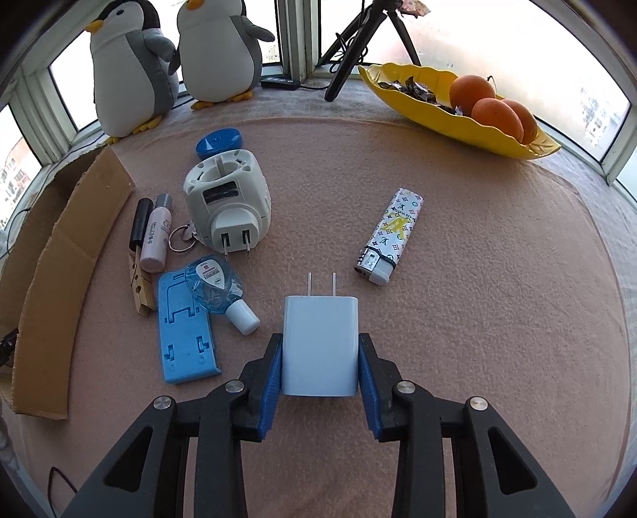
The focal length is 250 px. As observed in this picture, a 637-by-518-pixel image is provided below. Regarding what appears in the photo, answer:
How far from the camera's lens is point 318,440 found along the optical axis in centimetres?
10.9

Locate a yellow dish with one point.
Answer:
[458, 120]

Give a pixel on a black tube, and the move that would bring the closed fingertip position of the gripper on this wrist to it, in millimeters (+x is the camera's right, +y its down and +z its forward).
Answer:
(139, 221), offset (-150, -82, 32)

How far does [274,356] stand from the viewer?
0.319ft

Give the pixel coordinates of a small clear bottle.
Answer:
[221,293]

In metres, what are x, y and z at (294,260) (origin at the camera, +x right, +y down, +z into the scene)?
(-0.016, -0.010, 0.157)

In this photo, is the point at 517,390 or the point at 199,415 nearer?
the point at 199,415

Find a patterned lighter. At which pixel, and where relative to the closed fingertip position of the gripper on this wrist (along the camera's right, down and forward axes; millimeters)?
(390, 235), offset (44, -63, 23)

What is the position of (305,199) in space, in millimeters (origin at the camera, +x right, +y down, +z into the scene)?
(-11, -59, 181)

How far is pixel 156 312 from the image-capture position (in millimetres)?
141

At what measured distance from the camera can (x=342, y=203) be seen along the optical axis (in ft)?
0.586

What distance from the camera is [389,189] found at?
7.33 inches

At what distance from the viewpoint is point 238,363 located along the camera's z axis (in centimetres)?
12.8

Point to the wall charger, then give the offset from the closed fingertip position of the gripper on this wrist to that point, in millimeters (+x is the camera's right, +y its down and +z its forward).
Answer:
(319, 346), offset (-1, -6, -24)

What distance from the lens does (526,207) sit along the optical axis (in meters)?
0.185

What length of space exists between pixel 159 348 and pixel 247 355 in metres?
0.063

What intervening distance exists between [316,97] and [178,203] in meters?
0.238

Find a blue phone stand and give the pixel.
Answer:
[184, 331]

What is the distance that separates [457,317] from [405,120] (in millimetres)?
247

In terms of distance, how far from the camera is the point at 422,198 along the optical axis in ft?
0.559

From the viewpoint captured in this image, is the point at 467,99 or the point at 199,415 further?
the point at 467,99

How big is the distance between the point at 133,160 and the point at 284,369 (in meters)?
0.335

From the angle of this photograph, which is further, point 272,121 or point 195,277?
point 272,121
